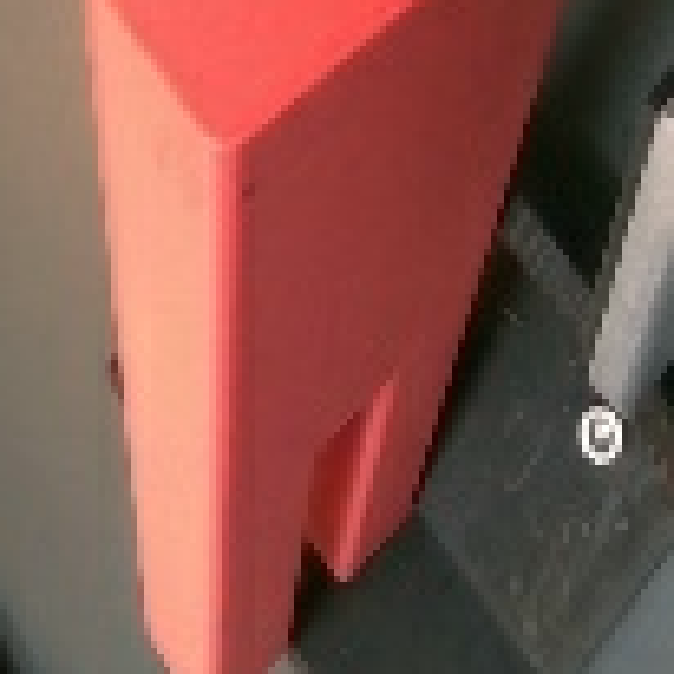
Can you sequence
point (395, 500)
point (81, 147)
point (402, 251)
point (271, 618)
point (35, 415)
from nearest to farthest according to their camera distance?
point (402, 251) → point (271, 618) → point (395, 500) → point (81, 147) → point (35, 415)

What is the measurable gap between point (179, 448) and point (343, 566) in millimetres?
91

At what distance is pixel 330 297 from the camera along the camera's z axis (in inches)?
5.36

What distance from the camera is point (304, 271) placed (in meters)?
0.126

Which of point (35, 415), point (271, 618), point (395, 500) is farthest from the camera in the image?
point (35, 415)

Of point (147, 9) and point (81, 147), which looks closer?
point (147, 9)

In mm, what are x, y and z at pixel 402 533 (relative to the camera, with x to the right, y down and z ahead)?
(16, 35, 249)

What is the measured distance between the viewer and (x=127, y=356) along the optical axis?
15.0 cm

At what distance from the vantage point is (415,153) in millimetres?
130

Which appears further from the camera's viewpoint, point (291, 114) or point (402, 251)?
point (402, 251)

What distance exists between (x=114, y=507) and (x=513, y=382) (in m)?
0.142

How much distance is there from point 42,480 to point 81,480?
0.018 m

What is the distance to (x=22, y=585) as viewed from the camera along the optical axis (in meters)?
0.345

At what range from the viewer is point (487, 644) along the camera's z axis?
240 mm

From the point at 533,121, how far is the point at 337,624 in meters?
0.098

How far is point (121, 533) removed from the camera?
31.7 centimetres

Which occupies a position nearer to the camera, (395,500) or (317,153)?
(317,153)

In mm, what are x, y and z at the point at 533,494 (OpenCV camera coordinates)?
(45, 27, 234)

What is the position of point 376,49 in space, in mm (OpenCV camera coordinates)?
(4, -23, 107)

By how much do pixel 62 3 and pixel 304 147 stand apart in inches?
8.81

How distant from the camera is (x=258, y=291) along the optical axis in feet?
0.392

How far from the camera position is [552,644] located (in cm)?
23.5

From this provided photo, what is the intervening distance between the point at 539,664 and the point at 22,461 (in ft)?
0.601
